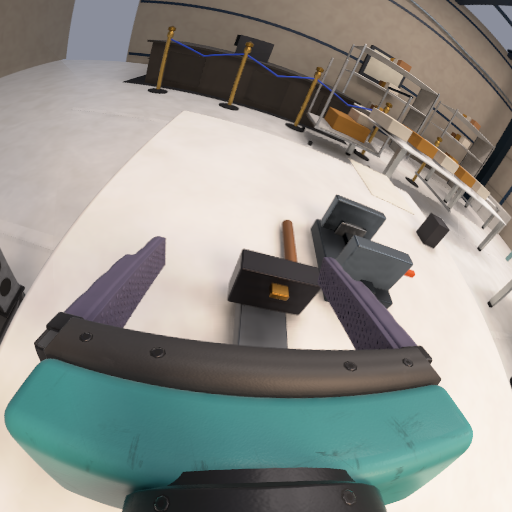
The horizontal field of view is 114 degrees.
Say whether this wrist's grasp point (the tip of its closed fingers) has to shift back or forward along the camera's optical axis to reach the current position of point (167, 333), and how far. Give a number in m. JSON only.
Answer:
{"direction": "forward", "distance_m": 0.113}

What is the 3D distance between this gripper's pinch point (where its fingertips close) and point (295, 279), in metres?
0.126

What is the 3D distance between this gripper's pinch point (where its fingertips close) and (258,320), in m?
0.161

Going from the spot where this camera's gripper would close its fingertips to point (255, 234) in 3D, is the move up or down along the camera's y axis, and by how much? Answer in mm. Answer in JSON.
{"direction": "up", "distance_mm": 47}

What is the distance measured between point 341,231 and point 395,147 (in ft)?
25.251

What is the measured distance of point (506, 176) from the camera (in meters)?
6.287

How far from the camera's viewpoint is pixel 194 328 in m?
0.340

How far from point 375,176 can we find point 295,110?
4.018 m

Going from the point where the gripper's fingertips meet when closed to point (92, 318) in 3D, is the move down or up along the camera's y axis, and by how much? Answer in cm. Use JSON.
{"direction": "down", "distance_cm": 2.2}

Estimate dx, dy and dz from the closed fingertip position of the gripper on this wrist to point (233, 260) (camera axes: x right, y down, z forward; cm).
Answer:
(-3.0, 0.4, 24.4)

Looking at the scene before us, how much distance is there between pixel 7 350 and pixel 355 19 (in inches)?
342.04

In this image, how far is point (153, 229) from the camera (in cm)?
44.0

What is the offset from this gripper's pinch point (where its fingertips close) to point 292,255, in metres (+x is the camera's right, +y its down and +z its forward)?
(0.077, -0.005, 0.267)

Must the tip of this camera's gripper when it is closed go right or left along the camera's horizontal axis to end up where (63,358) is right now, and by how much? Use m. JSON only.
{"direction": "left", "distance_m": 0.045}

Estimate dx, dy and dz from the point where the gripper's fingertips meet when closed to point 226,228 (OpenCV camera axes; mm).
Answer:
(-49, -58, 297)

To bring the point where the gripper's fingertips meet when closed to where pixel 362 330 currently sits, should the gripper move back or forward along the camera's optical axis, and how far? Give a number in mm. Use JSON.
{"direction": "back", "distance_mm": 78}

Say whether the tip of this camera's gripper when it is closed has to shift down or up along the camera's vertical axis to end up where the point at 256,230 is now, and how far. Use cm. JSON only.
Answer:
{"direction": "up", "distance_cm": 5.6}

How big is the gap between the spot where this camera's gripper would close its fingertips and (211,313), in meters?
0.185

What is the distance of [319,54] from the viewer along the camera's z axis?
5629 mm

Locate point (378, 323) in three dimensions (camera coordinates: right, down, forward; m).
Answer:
(0.063, 0.035, 0.120)
